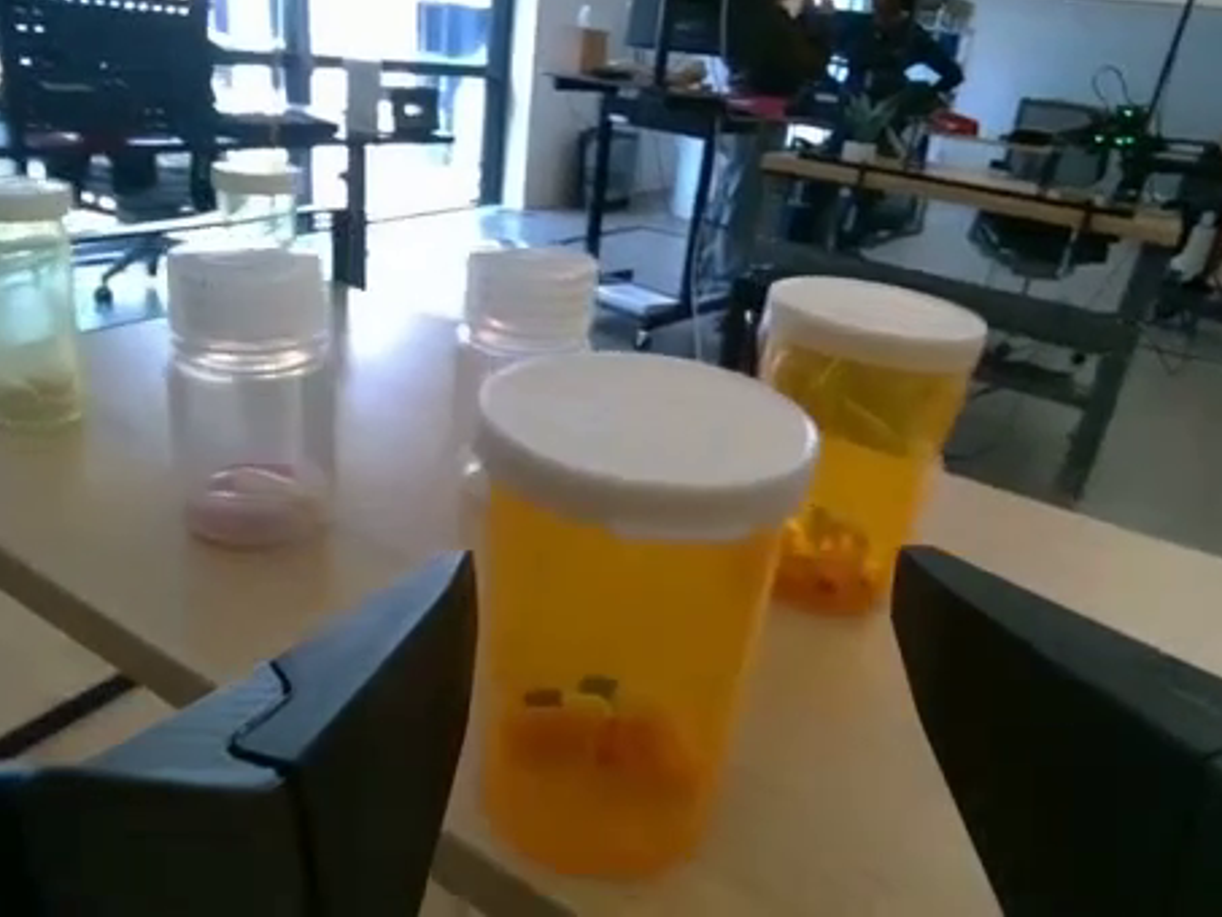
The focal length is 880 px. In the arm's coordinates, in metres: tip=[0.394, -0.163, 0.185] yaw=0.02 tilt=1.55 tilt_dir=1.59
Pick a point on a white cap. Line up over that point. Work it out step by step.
White cap: pixel (648, 443)
Where the gripper would land: (697, 600)
Error right in the picture: about -0.008 m
Error up in the picture: about 0.001 m
Picture right, in the arm's axes = (cos(yaw), sin(yaw)) = (cos(0.02), sin(0.02)) = (1.000, 0.020)
Picture up, in the arm's axes = (-sin(yaw), cos(yaw)) = (-0.020, 1.000)
Move = error right * picture right + error up * picture up = -0.008 * (1.000, 0.020) + 0.001 * (-0.020, 1.000) = (-0.008, 0.001) m
Target = tip + move = (0.394, -0.163) + (-0.008, 0.001) = (0.386, -0.162) m
Distance to move = sqrt((-0.008)^2 + 0.001^2) = 0.008 m
Lined up to begin with (within 0.02 m)? 0.008 < 0.02, so yes
